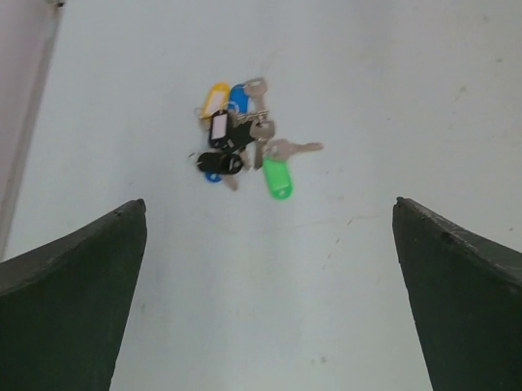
Given the gripper's current pointing direction, how far ahead of the fingertips is the green-tagged key (centimeters)? Format: JSON
Answer:
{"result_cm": 17.3}
Sideways distance, fingertips to the green-tagged key (centimeters)? Format: JSON Use signs: + is right.
Answer:
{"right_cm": 0.3}
